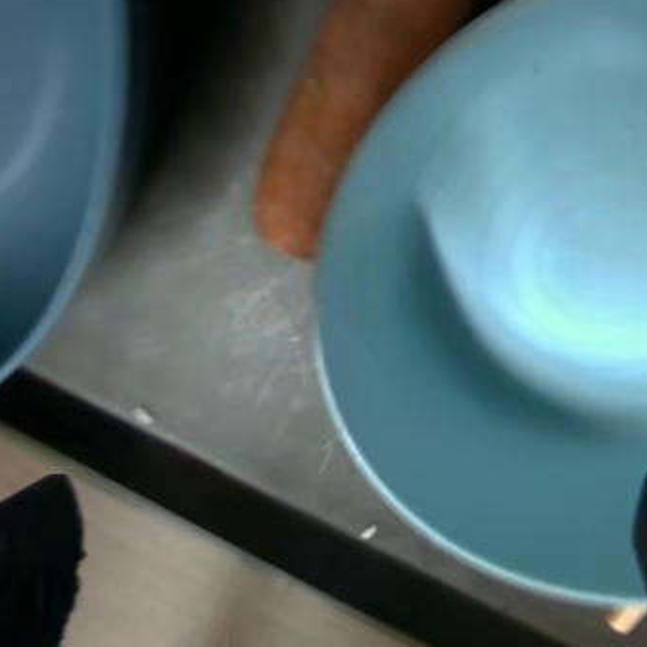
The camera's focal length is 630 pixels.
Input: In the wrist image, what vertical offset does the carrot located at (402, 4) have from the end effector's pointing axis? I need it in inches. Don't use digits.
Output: Up by three inches
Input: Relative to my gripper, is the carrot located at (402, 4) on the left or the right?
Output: Right
